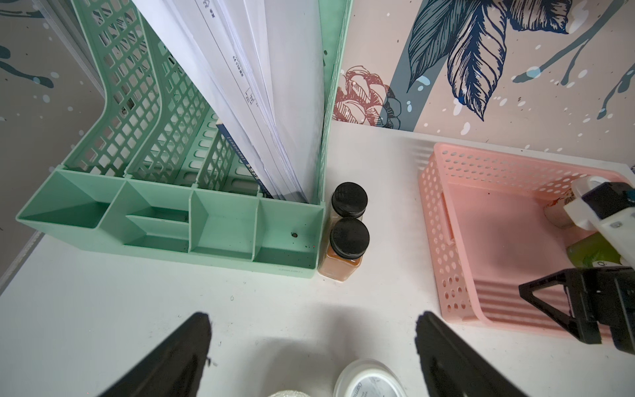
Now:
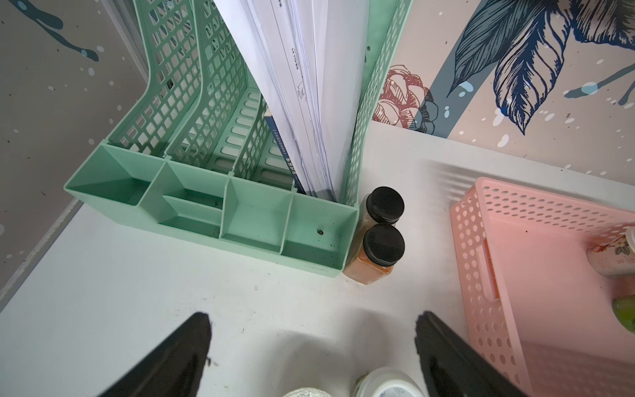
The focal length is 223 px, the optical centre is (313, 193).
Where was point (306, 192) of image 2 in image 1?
[273, 196]
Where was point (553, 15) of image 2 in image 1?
[489, 8]
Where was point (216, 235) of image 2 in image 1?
[186, 250]
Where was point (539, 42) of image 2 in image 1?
[481, 33]
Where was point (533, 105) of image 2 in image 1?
[486, 92]
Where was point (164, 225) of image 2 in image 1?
[131, 245]
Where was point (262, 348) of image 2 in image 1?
[241, 359]
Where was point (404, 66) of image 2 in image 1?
[363, 67]
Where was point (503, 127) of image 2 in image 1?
[463, 115]
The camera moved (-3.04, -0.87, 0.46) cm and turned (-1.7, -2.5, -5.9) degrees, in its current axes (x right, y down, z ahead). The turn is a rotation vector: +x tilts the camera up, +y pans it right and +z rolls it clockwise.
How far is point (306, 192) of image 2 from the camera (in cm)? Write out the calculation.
In image 1: (273, 196)
Lens distortion: small
Without the rotation = (273, 196) rotated by (1.7, 2.5, 5.9) degrees = (283, 186)
Parallax in x = 283 - 306 = -23 px
Pixels from centre = 283 - 313 = -30 px
Depth = (focal length · move right - pixels from centre · move ahead) / parallax = (223 · (-3.04) - (-30) · 0.46) / (-23) = (-677.92 - (-13.8)) / (-23) = -664.12 / (-23) = 28.9 cm
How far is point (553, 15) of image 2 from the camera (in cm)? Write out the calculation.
In image 1: (489, 8)
Lens distortion: small, but non-square pixels can throw off triangulation
Depth ≈ 31.9 cm
